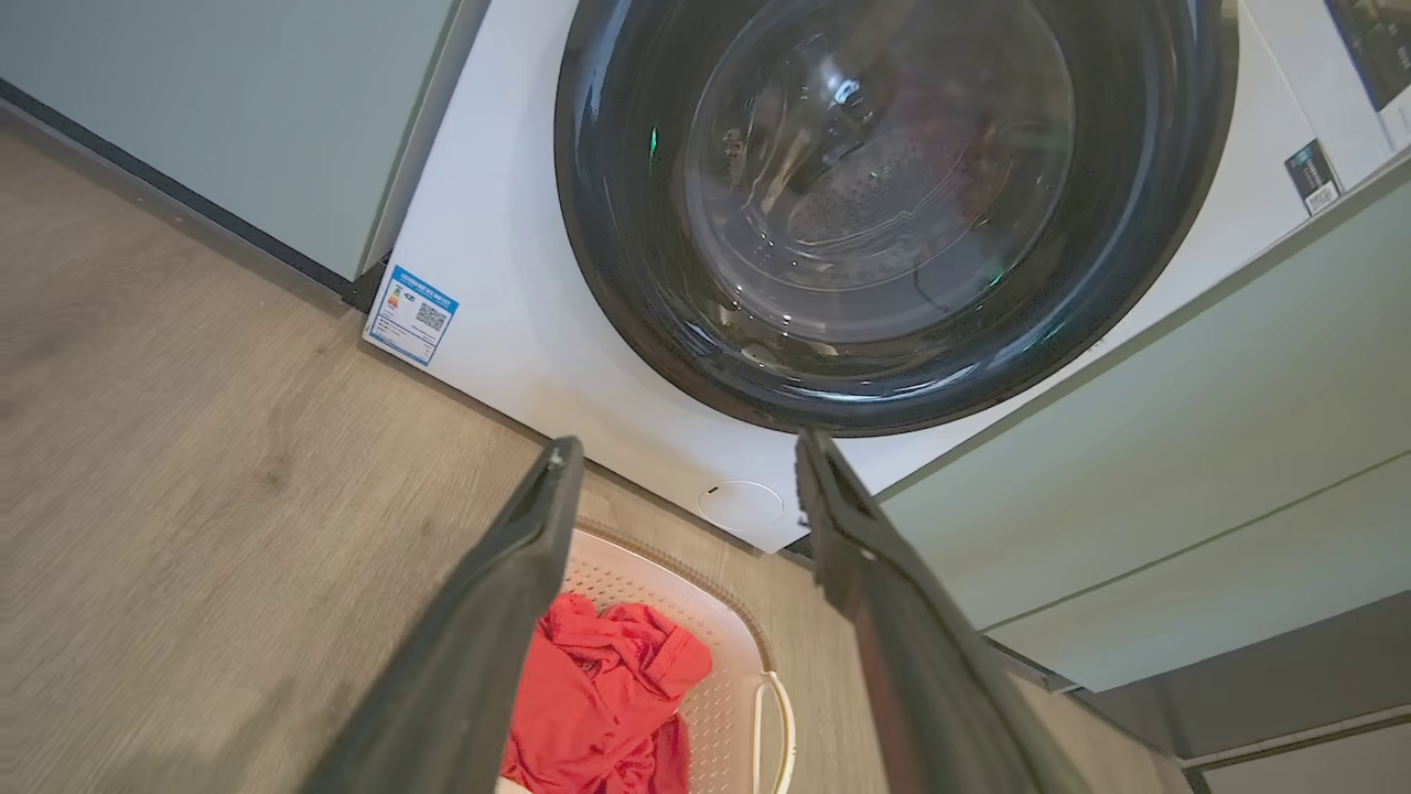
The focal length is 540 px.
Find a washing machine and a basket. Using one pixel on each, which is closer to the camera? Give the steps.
Washing machine: at (790, 213), depth ≈ 47.0 cm
Basket: at (614, 577), depth ≈ 51.8 cm
Comparison: 47.0 < 51.8
Closer: washing machine
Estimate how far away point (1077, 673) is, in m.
1.032
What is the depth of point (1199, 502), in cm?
67.8
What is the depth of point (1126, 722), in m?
1.196
